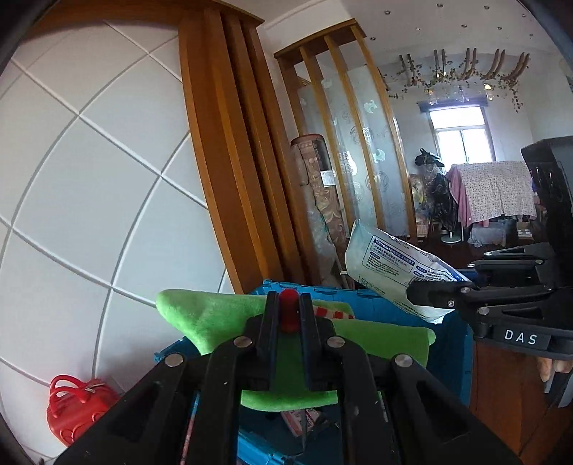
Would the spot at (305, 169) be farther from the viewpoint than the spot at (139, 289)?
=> Yes
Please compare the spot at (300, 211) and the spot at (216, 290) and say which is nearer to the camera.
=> The spot at (216, 290)
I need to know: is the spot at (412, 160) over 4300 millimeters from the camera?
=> No
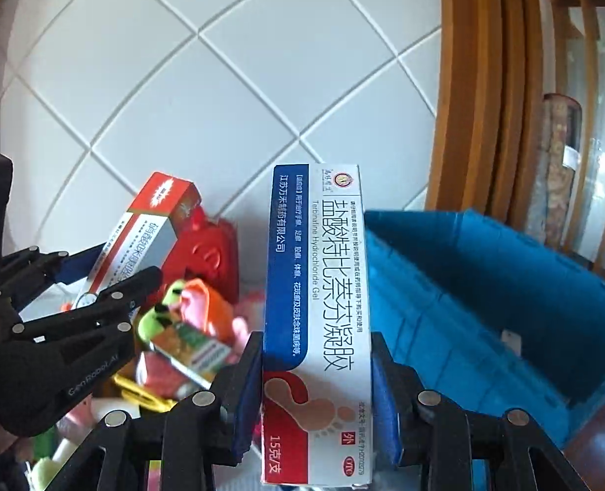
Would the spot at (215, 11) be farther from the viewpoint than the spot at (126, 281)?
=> Yes
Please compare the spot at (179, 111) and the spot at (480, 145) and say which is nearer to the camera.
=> The spot at (179, 111)
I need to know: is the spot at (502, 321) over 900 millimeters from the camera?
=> No
